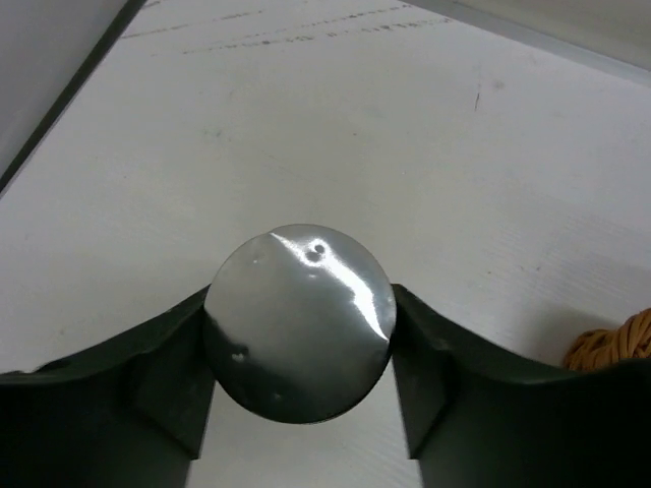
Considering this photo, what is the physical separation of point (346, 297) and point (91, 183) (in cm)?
26.4

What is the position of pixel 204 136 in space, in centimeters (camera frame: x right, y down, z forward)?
(-8.7, -8.7, 30.3)

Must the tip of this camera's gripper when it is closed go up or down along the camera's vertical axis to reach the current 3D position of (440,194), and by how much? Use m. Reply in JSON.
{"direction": "up", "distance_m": 0.056}

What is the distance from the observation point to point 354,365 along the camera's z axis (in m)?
0.111

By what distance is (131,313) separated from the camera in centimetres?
26.9

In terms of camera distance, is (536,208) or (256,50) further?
(256,50)

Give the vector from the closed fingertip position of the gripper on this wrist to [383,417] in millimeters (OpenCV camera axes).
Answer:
(46, 88, 96)

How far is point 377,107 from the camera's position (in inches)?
11.93

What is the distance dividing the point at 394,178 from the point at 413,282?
0.252 feet

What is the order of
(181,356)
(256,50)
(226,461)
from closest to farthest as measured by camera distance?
(181,356), (226,461), (256,50)

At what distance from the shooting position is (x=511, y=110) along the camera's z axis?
0.298 m

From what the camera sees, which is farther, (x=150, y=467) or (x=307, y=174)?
(x=307, y=174)

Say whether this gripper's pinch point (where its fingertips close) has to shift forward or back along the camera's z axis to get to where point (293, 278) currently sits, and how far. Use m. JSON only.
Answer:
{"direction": "back", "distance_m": 0.033}

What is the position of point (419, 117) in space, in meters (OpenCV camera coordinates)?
(0.077, -0.100, 0.300)

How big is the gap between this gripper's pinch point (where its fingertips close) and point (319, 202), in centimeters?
14.4

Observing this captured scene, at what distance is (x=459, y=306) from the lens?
26.1cm

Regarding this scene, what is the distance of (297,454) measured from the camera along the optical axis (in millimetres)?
242

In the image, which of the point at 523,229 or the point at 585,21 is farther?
the point at 585,21

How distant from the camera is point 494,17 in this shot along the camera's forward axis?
321mm

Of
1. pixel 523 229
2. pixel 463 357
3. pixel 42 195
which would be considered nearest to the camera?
pixel 463 357

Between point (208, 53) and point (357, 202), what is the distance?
7.04 inches

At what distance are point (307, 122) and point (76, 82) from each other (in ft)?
0.646

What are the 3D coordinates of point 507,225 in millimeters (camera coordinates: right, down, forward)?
(132, -17, 275)

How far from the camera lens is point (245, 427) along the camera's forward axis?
0.811 ft

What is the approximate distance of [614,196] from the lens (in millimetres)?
277

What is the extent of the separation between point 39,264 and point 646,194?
0.435 metres

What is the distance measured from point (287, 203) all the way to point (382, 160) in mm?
77
